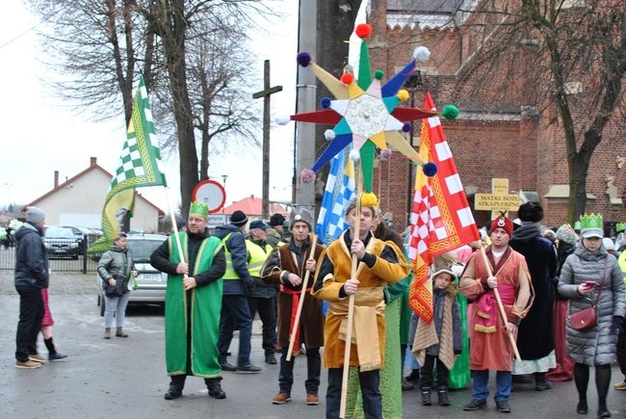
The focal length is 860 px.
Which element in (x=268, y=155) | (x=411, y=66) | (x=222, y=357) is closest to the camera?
(x=411, y=66)

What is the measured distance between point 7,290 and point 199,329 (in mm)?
14476

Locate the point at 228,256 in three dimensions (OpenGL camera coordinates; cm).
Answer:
(-105, -59, -1066)

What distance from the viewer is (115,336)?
13.4 metres

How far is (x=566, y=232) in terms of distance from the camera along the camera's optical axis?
10.6 metres

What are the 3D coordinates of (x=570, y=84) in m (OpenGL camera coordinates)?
(4.84, 2.35, -16.08)

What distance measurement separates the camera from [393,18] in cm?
4066

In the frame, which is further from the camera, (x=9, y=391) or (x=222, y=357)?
(x=222, y=357)

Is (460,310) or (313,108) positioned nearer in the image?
(460,310)

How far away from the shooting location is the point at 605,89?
15.6 m

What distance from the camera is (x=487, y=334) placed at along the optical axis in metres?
8.33

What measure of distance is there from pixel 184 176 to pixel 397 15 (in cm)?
1932

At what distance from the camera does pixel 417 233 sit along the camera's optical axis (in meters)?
8.90

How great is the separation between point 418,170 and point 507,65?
983cm

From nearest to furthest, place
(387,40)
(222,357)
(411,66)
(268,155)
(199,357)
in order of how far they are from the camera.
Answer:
1. (411,66)
2. (199,357)
3. (222,357)
4. (268,155)
5. (387,40)

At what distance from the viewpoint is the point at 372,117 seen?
6879mm

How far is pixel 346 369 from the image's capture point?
6.20 meters

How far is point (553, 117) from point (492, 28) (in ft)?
9.24

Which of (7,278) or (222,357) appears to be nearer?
(222,357)

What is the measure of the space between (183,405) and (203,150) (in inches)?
1104

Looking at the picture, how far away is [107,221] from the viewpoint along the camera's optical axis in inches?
355

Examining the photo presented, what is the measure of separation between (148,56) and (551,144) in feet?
43.0

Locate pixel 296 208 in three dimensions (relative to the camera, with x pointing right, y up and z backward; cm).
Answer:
(-22, 1, -1121)
